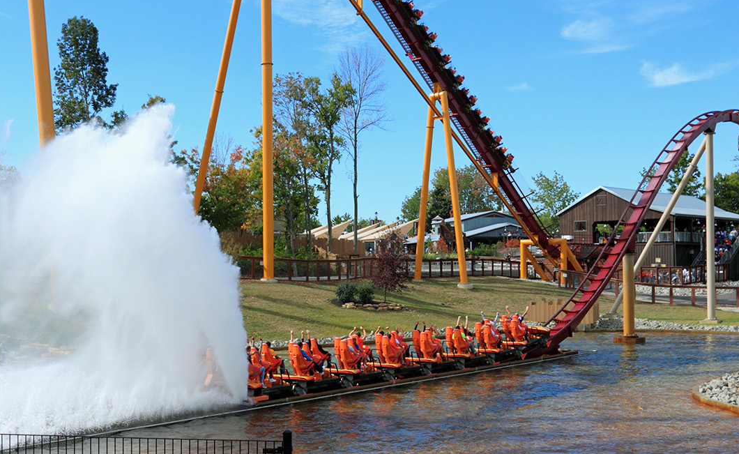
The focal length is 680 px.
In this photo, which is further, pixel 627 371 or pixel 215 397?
pixel 627 371

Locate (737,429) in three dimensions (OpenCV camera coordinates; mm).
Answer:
(6867, 3797, 13008)

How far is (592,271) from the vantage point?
27943mm

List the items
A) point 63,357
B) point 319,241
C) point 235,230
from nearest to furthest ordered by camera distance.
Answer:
1. point 63,357
2. point 235,230
3. point 319,241

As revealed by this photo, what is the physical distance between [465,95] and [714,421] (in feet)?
86.7

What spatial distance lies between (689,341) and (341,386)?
17192 millimetres

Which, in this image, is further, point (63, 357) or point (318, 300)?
point (318, 300)

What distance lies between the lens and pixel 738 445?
11822mm

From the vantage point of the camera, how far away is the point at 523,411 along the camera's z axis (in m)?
14.9

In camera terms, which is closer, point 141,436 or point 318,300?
point 141,436

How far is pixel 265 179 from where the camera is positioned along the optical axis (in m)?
28.9

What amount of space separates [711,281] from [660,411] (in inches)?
773

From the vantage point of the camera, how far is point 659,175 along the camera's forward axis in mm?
30252

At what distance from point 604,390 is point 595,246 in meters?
34.4

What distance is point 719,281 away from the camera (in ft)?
178

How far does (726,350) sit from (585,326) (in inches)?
315

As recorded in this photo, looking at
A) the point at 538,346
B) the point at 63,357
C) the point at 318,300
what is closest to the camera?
the point at 63,357

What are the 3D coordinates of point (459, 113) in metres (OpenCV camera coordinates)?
(4.90, -6.24, 37.60)

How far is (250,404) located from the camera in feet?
48.8

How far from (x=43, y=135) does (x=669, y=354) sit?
21659mm

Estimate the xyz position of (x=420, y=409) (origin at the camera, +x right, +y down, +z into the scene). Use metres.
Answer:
(1.11, 4.05, 15.09)

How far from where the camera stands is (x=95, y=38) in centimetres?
4618

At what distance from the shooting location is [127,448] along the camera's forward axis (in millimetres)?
11448
